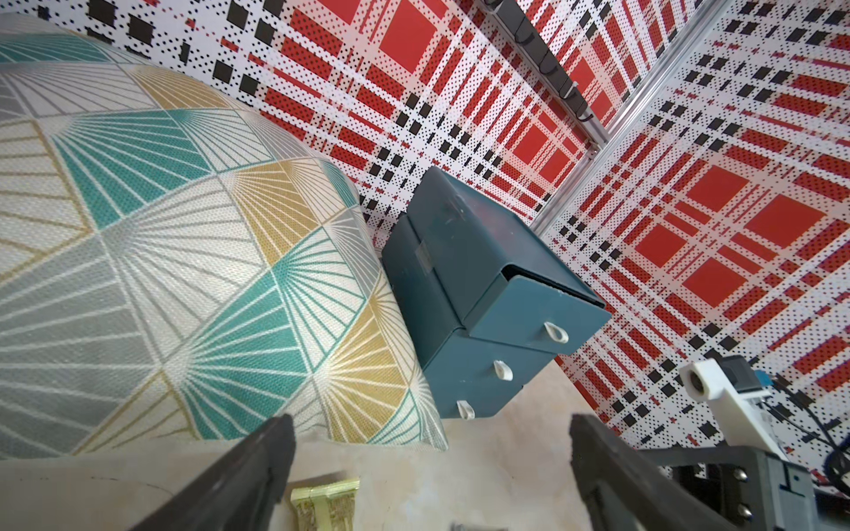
TCP to the patterned cushion at pixel (199,308) along tool axis	3 inches
offset to the yellow packet at pixel (323,504), gripper frame	left by 3 inches, down by 7 inches and forward by 3 inches
the patterned cushion at pixel (199,308) lateral position vs fingertips	left by 5 inches
